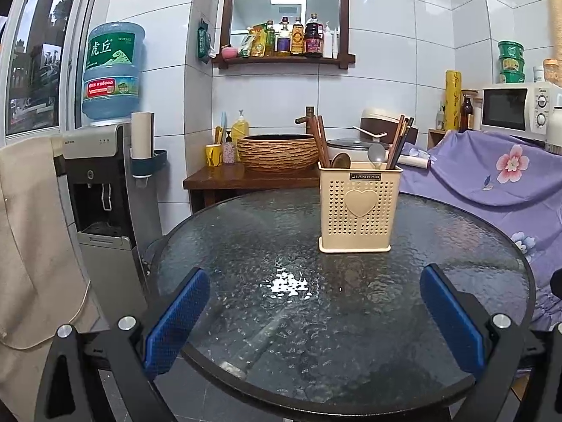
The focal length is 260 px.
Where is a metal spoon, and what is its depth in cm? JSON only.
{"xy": [376, 151], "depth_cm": 48.2}
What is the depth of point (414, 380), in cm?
20.4
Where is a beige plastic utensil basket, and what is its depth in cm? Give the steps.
Location: (358, 196)
Opposite edges: (320, 207), (395, 207)
Span in the image = 395 - 320 = 75 px
Physical span ≈ 13.3 cm
Distance = focal length * physical span / span in the image = 260 * 13.3 / 75 = 46.1 cm
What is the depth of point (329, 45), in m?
1.243
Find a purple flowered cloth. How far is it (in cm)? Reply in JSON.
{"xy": [493, 188], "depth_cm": 84.6}
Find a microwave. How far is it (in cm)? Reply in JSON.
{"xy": [514, 109], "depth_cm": 87.0}
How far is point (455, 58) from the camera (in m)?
1.380
